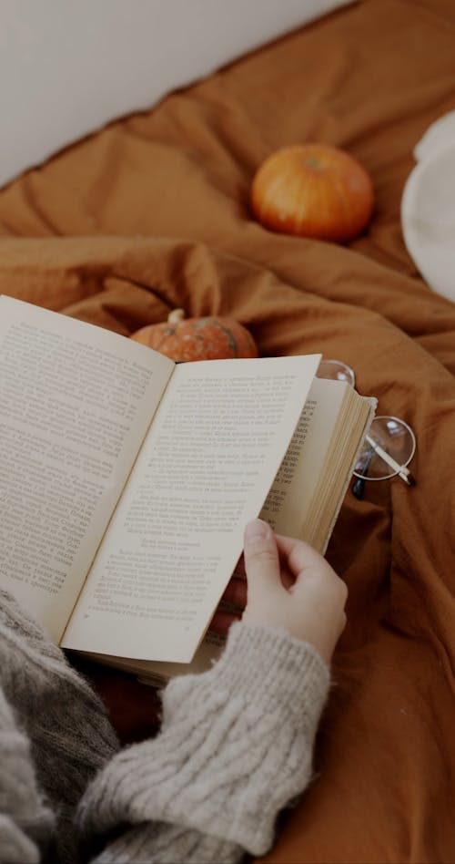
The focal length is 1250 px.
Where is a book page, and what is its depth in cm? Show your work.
Location: (188, 506)
Edges: (112, 653), (267, 358)
Size in pixels = √((267 − 112)² + (653 − 358)²) = 333 px
True size ≈ 19.4 cm
Depth = focal length × true size / size in pixels = 1250 × 19.4 / 333 = 72.8 cm
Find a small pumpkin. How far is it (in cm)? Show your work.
Location: (197, 338)
Edges: (133, 334), (254, 342)
Size in pixels = √((254 − 133)² + (342 − 334)²) = 121 px
True size ≈ 8.7 cm
Depth = focal length × true size / size in pixels = 1250 × 8.7 / 121 = 89.9 cm
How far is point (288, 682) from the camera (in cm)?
62.4
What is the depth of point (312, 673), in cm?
63.1
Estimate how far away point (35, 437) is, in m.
0.76
